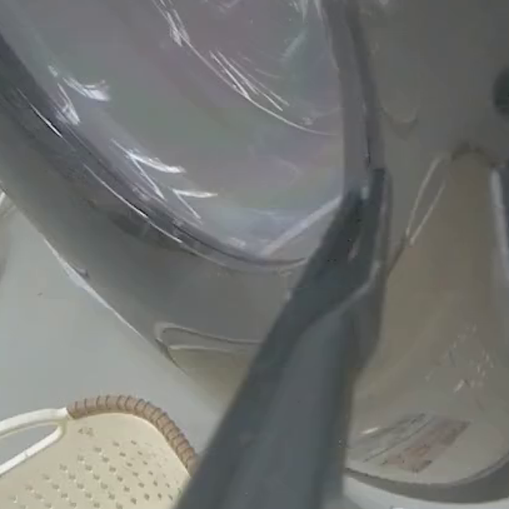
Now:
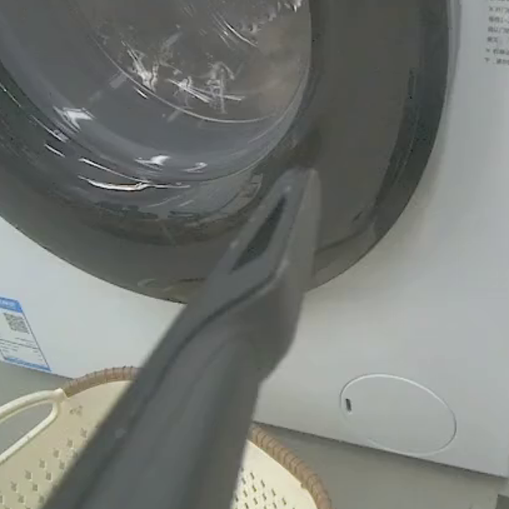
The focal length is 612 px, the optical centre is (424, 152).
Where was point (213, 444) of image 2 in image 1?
on the gripper
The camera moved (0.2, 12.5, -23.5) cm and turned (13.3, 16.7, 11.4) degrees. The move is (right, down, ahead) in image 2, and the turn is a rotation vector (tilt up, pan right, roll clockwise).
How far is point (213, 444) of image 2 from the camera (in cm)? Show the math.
Same point in image 1: it moves with the camera, so can't triangulate
Estimated depth: about 6.5 cm
